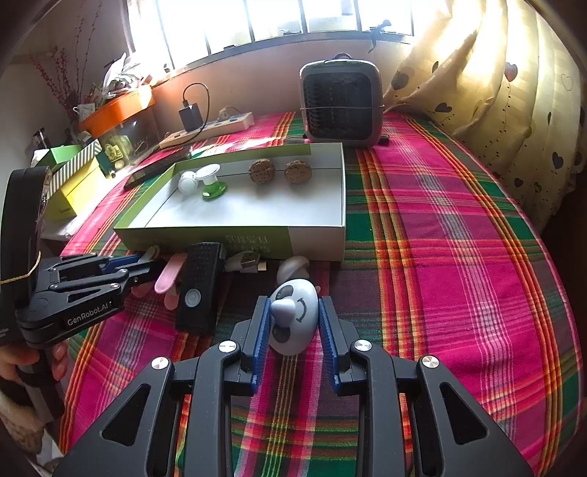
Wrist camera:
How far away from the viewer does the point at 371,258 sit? ~16.6 cm
